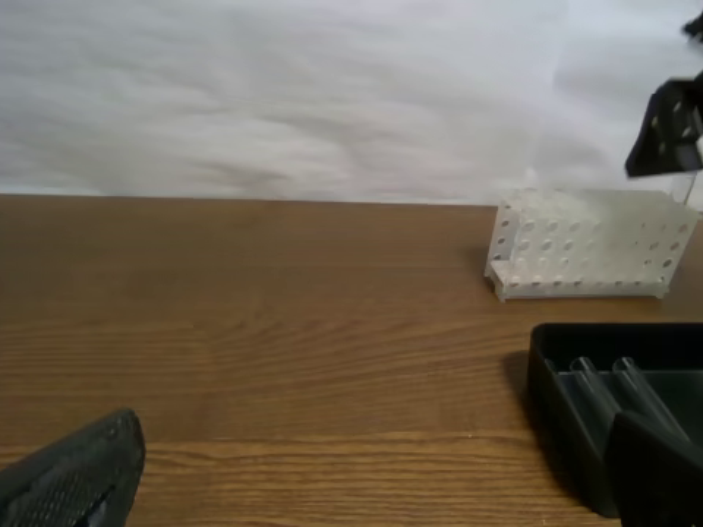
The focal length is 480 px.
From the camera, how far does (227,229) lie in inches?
21.89

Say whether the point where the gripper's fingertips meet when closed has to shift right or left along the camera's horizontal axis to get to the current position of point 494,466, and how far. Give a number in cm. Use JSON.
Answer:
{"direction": "right", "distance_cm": 8.5}

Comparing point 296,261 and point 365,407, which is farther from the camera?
point 296,261

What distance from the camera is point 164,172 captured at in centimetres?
61.0

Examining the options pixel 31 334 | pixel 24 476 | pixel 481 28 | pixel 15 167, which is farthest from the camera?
pixel 15 167

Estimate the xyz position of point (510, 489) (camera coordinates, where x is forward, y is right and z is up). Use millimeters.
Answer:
(278, 95, -135)

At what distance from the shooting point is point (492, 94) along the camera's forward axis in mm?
576

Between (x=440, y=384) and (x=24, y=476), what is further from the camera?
(x=440, y=384)

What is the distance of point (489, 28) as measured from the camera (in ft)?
1.763

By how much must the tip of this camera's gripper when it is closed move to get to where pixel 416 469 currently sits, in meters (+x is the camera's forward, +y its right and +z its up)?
(0.193, 0.036, -0.090)

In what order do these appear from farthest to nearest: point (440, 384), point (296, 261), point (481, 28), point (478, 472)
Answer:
point (481, 28)
point (296, 261)
point (440, 384)
point (478, 472)

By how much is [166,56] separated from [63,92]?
0.429 feet

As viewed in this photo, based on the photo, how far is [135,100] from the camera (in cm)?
56.5

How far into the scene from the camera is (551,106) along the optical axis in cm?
58.7

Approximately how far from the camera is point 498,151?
615 millimetres

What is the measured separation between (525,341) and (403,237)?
0.203 meters

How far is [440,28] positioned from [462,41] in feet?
0.099

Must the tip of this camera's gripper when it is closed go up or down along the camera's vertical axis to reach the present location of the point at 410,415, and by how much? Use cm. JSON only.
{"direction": "down", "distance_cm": 6.9}

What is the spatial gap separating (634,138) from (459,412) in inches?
19.44

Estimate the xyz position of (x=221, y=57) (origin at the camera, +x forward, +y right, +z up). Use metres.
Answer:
(0.544, -0.147, 0.234)

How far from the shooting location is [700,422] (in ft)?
1.060

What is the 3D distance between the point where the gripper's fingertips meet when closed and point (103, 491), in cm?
5.1

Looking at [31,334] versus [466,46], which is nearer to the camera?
[31,334]

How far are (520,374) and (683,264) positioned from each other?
315mm

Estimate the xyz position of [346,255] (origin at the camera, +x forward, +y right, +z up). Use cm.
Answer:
(51.5, -0.5, 0.9)

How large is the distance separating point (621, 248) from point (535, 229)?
0.323 ft

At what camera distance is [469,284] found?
0.474 metres
